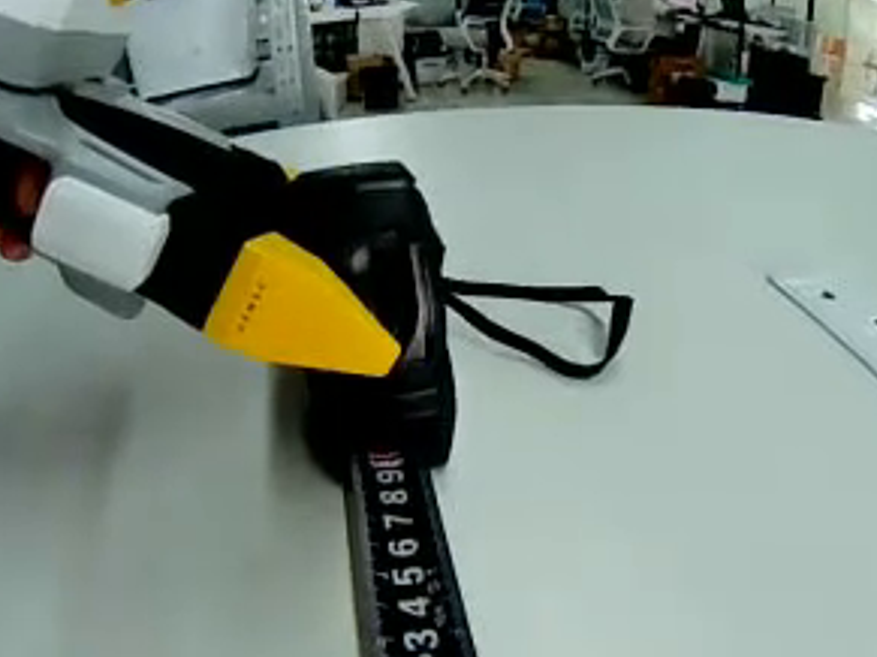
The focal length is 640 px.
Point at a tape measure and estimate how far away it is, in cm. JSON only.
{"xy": [420, 655], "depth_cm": 13.5}
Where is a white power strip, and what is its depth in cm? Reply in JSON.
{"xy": [875, 336], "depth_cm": 26.4}
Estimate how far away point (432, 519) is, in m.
0.174
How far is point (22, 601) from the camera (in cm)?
16.2
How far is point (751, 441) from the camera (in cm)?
21.1
